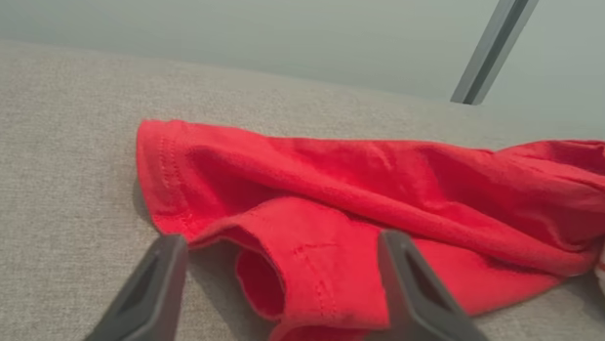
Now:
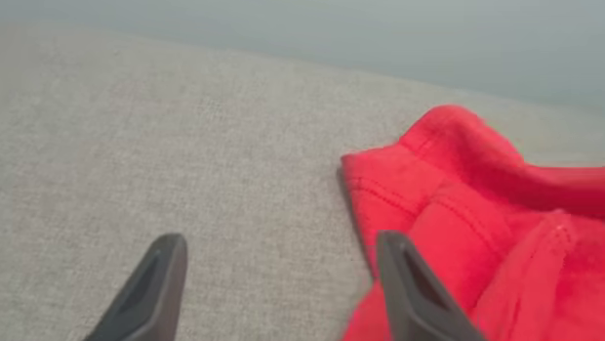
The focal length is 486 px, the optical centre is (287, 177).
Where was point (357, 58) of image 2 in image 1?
[200, 51]
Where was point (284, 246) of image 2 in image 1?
[58, 236]
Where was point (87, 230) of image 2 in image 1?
out of view
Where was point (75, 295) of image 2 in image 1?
out of view
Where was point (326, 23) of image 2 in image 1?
[164, 18]
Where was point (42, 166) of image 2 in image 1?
out of view
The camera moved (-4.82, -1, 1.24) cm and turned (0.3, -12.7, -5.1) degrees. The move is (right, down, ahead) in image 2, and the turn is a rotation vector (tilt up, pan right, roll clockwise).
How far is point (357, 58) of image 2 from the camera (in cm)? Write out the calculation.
Match in image 1: (200, 51)
Lens distortion: small
Without the rotation = (200, 51) rotated by (-0.3, 12.7, 5.1) degrees = (320, 53)
Parallax in x = 320 - 357 = -37 px
Pixels from centre = 320 - 287 = 33 px
Depth = (focal length * move right - pixels from centre * move ahead) / parallax = (486 * (-4.82) - 33 * 1.24) / (-37) = (-2342.52 - 40.92) / (-37) = -2383.44 / (-37) = 64.4 cm
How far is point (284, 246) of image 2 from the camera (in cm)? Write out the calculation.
Match in image 1: (58, 236)
Lens distortion: small
Without the rotation = (58, 236) rotated by (-0.3, 12.7, 5.1) degrees = (175, 220)
Parallax in x = 175 - 284 = -109 px
Pixels from centre = 175 - 287 = -112 px
Depth = (focal length * move right - pixels from centre * move ahead) / parallax = (486 * (-4.82) - (-112) * 1.24) / (-109) = (-2342.52 - (-138.88)) / (-109) = -2203.64 / (-109) = 20.2 cm
